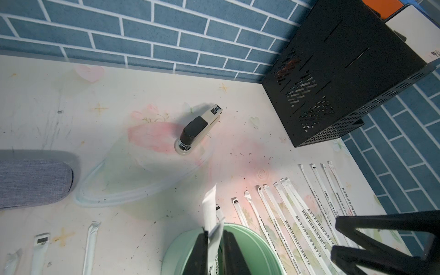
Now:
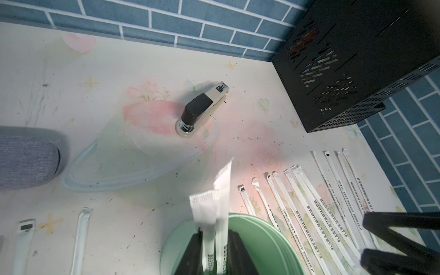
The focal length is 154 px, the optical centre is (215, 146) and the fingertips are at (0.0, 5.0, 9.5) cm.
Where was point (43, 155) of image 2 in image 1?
[60, 175]
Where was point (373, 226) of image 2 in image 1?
[343, 229]
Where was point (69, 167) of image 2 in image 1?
[80, 185]
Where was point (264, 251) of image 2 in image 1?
[251, 255]
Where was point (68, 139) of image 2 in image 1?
[79, 159]
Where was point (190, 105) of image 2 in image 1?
[187, 127]
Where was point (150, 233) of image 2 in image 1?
[152, 244]
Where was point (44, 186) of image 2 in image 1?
[58, 203]
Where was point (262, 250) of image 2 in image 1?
[250, 255]
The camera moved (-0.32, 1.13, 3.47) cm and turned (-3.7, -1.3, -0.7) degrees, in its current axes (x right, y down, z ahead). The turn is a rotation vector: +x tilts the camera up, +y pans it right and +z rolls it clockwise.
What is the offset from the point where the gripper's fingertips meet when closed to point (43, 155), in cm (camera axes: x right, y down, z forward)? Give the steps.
Same point in image 1: (60, 175)
Lens distortion: small
With the camera's turn undone = (60, 175) rotated by (3.7, 1.3, 0.7) degrees = (68, 162)
Shift in x = 68 - 43 = 25 px
Pixels from centre = 68 - 215 = -147 px
Depth = (focal length * move right - pixels from centre * move ahead) / shift = (154 * (-0.32) - (-147) * 3.47) / 25 = (-49.28 - (-510.09)) / 25 = 460.81 / 25 = 18.4 cm
Right of the camera: about -20.4 cm
Down from the camera: about 0.8 cm
Offset = (right, down, depth) - fingertips = (-20.4, 0.8, 18.4) - (0.0, 5.0, 9.5) = (-20.4, -4.2, 8.9) cm
Between the fingers? no
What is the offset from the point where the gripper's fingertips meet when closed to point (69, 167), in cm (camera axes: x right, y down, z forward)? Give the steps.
Same point in image 1: (80, 185)
Lens distortion: small
With the camera's turn undone = (80, 185) rotated by (3.7, 1.3, 0.7) degrees = (87, 172)
Shift in x = 87 - 69 = 18 px
Pixels from centre = 87 - 215 = -128 px
Depth = (focal length * move right - pixels from centre * move ahead) / shift = (154 * (-0.32) - (-128) * 3.47) / 18 = (-49.28 - (-444.16)) / 18 = 394.88 / 18 = 21.9 cm
Right of the camera: about -20.7 cm
Down from the camera: about 2.7 cm
Offset = (right, down, depth) - fingertips = (-20.7, 2.7, 21.9) - (0.0, 5.0, 9.5) = (-20.7, -2.3, 12.4) cm
Between the fingers? no
